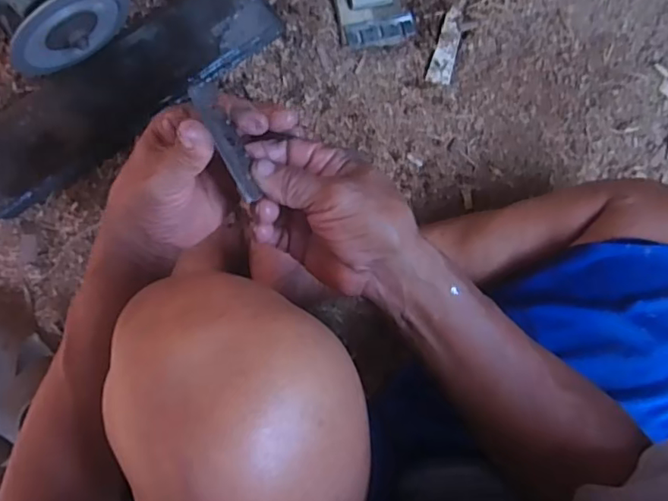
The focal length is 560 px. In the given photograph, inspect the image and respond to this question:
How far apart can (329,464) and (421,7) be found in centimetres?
61.2

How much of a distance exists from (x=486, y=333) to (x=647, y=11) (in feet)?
2.022

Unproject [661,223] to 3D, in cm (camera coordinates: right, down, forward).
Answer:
(30.9, -2.7, 54.9)

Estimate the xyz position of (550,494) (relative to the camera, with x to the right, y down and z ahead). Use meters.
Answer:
(0.140, 0.157, 0.389)

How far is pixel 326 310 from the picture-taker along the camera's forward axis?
68.2cm

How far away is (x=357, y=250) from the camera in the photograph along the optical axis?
0.352 meters

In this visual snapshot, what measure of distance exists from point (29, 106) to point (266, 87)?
0.264 m

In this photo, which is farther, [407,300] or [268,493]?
[407,300]

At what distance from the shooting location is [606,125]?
2.380ft

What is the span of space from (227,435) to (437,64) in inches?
22.75

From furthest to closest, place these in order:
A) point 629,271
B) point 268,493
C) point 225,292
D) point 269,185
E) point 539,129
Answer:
point 539,129 > point 629,271 > point 269,185 > point 225,292 > point 268,493

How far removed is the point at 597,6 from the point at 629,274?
0.408 metres

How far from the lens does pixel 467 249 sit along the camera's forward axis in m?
0.593

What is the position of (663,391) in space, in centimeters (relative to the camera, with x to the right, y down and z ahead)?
(28.6, 12.0, 51.9)

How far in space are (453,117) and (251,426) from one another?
21.81 inches

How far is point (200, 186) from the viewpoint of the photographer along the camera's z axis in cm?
40.9

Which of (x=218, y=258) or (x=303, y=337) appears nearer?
(x=303, y=337)

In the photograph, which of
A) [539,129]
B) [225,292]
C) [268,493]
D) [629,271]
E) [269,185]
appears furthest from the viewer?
[539,129]

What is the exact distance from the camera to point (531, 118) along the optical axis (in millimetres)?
710

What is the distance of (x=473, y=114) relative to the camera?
69.7cm

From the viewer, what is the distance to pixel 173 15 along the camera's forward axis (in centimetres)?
59.6

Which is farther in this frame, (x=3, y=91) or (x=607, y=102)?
(x=607, y=102)

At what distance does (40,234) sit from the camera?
24.21 inches
